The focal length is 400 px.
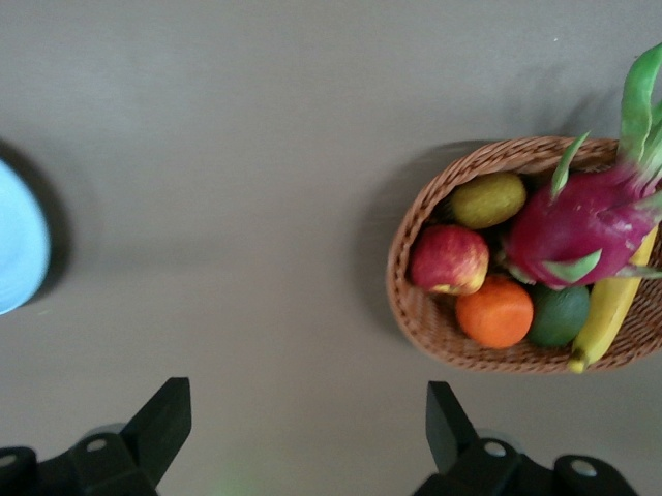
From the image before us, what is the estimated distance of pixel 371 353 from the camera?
0.484 m

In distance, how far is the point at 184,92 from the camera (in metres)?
0.371

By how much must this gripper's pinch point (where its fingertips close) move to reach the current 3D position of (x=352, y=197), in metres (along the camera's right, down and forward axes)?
(0.029, -0.119, 0.250)

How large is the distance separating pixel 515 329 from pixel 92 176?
443 millimetres

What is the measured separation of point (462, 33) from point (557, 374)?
41.9cm

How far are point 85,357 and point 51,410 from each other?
0.321 feet

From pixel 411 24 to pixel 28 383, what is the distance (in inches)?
22.87

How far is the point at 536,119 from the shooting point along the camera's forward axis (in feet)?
1.291

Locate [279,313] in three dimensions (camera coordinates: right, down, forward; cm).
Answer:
(-6.2, 7.0, 45.8)

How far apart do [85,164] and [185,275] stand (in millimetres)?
146

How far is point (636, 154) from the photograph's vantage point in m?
0.309

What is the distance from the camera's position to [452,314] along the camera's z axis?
1.473 ft

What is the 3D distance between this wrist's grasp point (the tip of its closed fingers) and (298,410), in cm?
37.4

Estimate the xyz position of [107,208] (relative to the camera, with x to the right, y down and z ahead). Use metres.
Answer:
(-0.232, -0.045, 0.406)

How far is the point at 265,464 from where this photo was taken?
0.539m

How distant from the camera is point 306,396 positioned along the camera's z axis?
1.648 ft

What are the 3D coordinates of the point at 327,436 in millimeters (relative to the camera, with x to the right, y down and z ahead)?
(-9, 243, 526)

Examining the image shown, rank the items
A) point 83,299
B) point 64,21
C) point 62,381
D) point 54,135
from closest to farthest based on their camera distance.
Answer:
point 64,21, point 54,135, point 83,299, point 62,381

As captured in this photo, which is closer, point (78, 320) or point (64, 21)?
point (64, 21)

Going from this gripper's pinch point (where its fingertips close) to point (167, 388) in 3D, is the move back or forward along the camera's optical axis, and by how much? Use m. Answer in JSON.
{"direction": "back", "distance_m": 0.026}

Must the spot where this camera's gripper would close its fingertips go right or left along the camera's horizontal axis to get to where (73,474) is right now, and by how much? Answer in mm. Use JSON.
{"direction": "left", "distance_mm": 52}

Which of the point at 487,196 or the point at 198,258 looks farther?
the point at 198,258

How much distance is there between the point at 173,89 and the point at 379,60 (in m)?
0.193

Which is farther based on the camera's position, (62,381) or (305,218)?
(62,381)

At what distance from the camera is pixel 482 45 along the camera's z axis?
368 millimetres

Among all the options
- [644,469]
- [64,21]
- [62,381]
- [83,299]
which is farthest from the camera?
[644,469]

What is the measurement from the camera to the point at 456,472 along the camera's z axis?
3.61 inches
